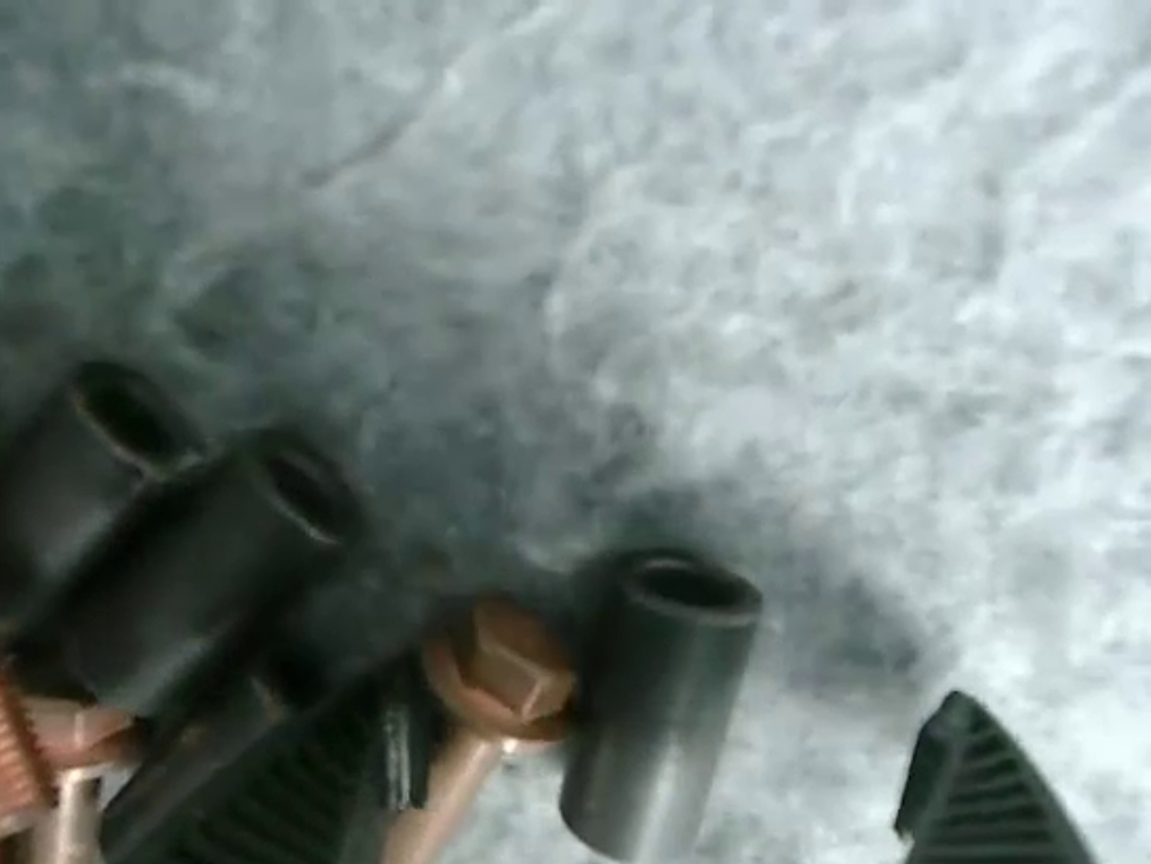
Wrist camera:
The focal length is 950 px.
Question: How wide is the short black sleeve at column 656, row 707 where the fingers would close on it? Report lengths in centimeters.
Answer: Probably around 1.7 cm.

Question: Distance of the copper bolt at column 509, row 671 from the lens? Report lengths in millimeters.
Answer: 108 mm.

